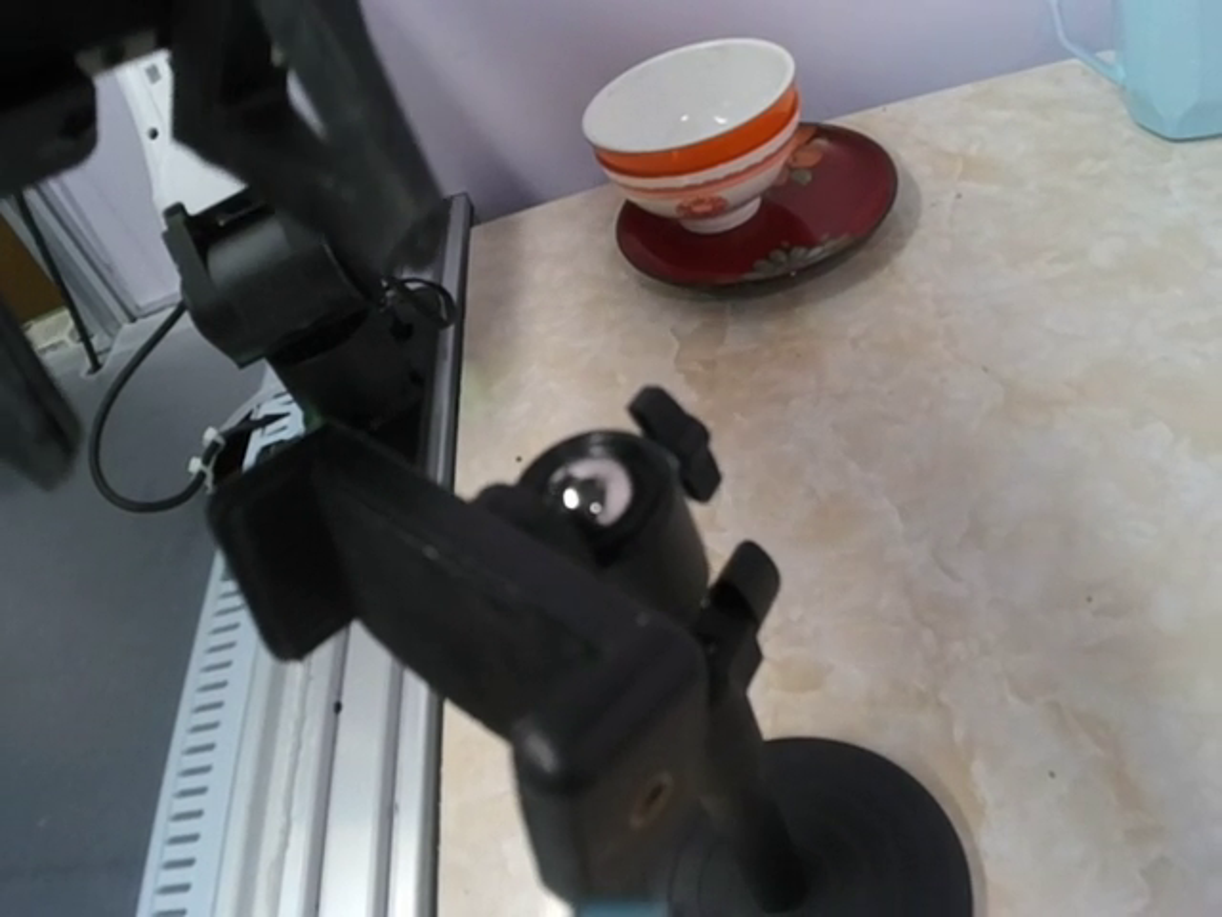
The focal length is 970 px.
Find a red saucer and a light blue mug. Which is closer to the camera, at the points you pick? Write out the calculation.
Red saucer: at (833, 195), depth ≈ 52.7 cm
Light blue mug: at (1169, 39), depth ≈ 43.6 cm
Comparison: 43.6 < 52.7
Answer: light blue mug
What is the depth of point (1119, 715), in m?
0.29
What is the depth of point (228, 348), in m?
0.42
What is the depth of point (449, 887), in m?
0.33
